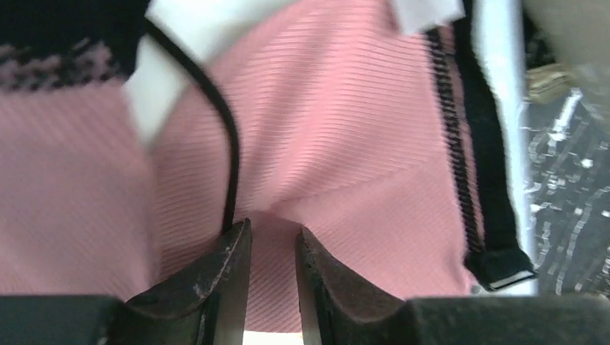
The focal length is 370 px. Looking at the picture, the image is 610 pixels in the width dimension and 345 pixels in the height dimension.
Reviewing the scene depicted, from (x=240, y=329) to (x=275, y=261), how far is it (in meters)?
0.028

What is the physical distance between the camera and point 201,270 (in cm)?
9.0

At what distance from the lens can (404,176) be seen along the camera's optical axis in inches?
6.08

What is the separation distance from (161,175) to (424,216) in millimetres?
108

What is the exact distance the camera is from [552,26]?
0.163 m

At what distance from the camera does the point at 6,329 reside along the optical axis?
0.097ft

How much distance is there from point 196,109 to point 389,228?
0.090m

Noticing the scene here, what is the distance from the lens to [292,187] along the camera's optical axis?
137 mm

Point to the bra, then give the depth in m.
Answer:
(348, 147), 0.141 m

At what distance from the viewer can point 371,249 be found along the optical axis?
15.1cm

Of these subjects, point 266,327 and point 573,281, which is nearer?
point 266,327

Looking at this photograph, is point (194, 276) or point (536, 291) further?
point (536, 291)

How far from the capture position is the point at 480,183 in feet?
0.545

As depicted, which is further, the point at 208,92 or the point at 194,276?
the point at 208,92

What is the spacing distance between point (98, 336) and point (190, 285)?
0.048 meters

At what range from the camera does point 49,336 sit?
0.097ft

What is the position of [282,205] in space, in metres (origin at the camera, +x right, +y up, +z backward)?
(-0.009, -0.012, -0.138)

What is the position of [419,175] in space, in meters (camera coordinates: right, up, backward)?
(0.047, -0.002, -0.157)
